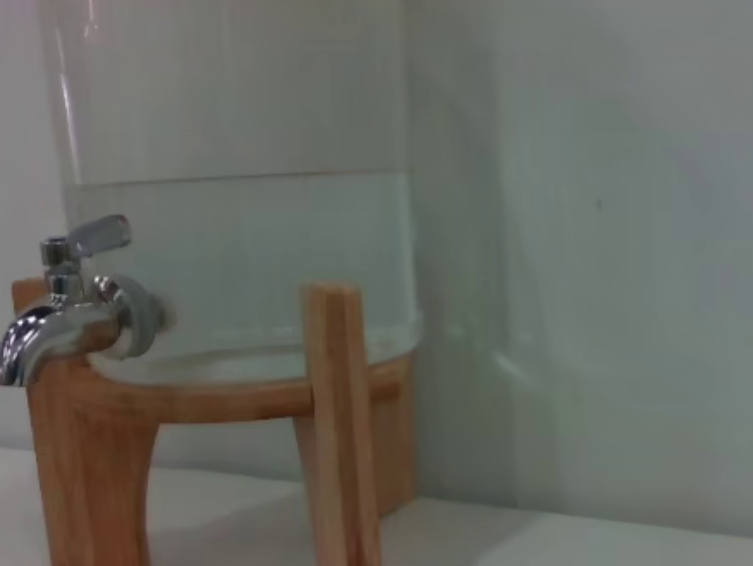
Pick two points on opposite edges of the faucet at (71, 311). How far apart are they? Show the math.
Real span ≈ 4.3 cm
Edges: (51, 240), (82, 351)
Span in pixels = √((82 − 51)² + (351 − 240)²) = 115 px
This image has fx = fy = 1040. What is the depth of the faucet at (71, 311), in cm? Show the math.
Depth = focal length × real span ÷ span in pixels = 1040 × 4.3 ÷ 115 = 38.9 cm
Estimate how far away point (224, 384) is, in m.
0.420
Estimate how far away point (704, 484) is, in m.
0.528
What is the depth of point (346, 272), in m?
0.438
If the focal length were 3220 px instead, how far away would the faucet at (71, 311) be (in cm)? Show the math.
Depth = focal length × real span ÷ span in pixels = 3220 × 4.3 ÷ 115 = 120.4 cm
